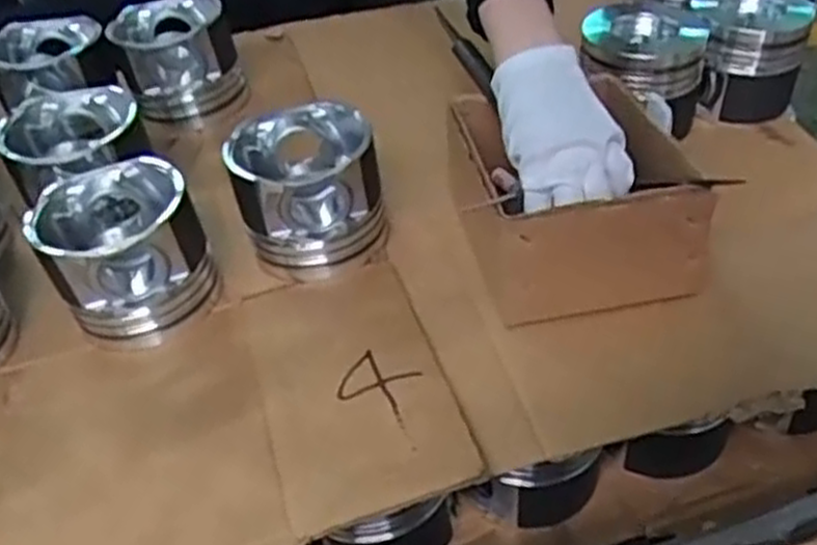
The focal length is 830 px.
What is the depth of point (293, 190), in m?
0.61
